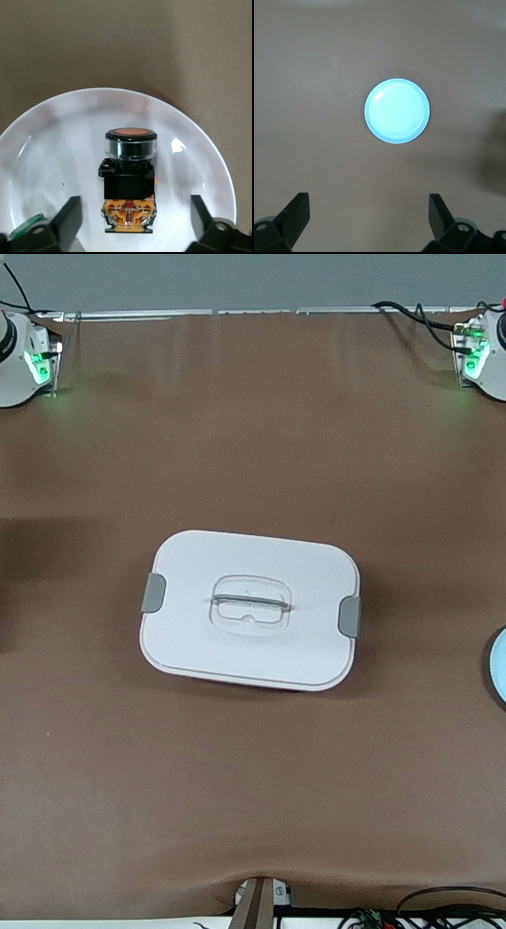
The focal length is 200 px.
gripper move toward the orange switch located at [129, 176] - Left: 0.2 cm, up: 3.4 cm, back: 3.6 cm.
